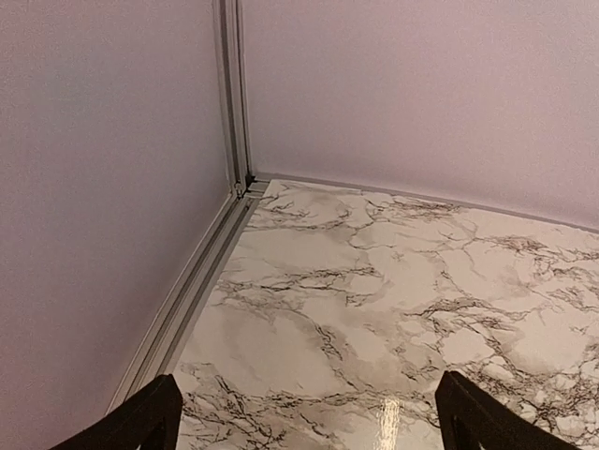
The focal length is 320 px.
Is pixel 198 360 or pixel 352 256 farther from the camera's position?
pixel 352 256

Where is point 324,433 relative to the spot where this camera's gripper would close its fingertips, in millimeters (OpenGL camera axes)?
(14, -106, -122)

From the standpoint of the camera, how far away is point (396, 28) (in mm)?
337

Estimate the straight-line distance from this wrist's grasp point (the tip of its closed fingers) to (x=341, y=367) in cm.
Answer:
18.2

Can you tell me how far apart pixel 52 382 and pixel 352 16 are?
499 mm

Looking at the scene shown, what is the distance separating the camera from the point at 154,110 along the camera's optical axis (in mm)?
283

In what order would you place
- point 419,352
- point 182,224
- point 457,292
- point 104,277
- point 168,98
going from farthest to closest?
point 182,224 > point 457,292 > point 168,98 > point 419,352 > point 104,277

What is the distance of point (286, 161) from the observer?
500mm

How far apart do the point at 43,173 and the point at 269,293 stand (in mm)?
238

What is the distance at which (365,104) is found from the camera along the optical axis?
415 mm

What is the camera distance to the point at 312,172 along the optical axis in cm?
49.9

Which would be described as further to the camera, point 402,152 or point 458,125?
point 402,152

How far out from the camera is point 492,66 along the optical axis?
0.333 m

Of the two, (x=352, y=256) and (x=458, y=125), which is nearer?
(x=352, y=256)

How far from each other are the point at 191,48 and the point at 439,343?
425 millimetres

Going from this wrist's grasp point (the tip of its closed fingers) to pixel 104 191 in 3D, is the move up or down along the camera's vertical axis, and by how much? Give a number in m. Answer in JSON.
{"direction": "up", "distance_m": 0.087}

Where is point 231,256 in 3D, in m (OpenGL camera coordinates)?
(-0.086, -0.029, -0.363)

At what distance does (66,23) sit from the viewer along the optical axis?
146 mm

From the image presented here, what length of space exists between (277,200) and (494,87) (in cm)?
35.0

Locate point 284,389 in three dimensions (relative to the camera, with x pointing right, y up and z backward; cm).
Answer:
(-1.8, -13.3, -24.5)

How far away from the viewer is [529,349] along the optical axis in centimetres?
26.0

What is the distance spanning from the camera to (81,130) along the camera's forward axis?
193 millimetres

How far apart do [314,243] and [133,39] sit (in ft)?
0.974

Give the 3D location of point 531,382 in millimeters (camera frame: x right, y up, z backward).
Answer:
(222, -148, -232)

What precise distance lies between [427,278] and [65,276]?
1.163 feet

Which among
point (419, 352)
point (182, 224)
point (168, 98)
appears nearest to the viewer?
point (419, 352)

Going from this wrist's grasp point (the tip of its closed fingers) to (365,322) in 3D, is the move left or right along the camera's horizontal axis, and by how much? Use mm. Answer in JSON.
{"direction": "right", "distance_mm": 58}
